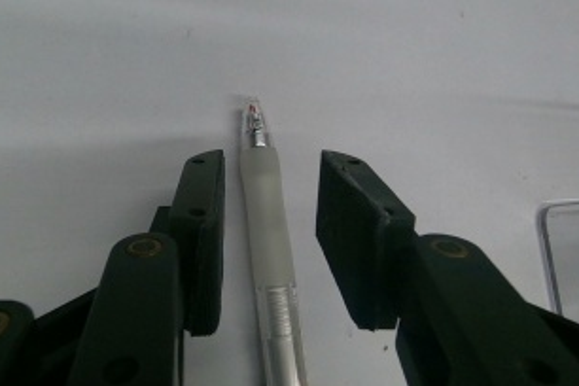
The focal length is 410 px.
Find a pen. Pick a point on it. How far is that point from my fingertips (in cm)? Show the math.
Where the fingertips would meet: pixel (280, 189), depth ≈ 11.2 cm
Pen: pixel (260, 165), depth ≈ 11.8 cm
Ahead = object depth − fingertip depth = 11.8 − 11.2 = 0.6 cm
Right of the fingertips ≈ -0.5 cm
Down from the fingertips ≈ -0.7 cm
Distance = √(ahead² + right² + down²) = √(0.6² + (-0.5)² + (-0.7)²) = 1.0 cm
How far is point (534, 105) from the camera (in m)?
0.183
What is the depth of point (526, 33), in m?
0.189
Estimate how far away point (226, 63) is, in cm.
12.8
